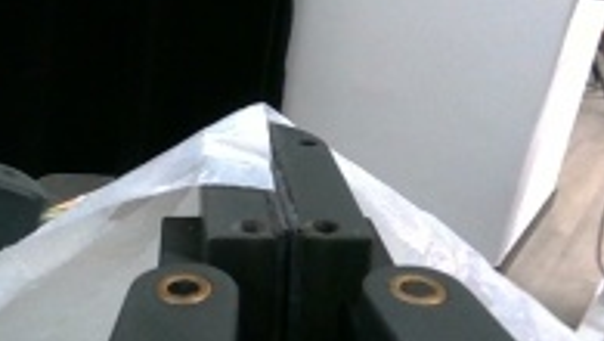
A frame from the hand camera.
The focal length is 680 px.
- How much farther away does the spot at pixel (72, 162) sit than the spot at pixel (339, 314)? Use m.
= 1.59
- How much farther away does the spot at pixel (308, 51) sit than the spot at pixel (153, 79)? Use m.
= 0.36
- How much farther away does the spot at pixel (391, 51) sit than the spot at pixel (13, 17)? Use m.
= 0.56
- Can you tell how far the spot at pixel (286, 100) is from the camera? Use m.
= 2.10
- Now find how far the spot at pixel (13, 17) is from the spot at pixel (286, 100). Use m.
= 0.94
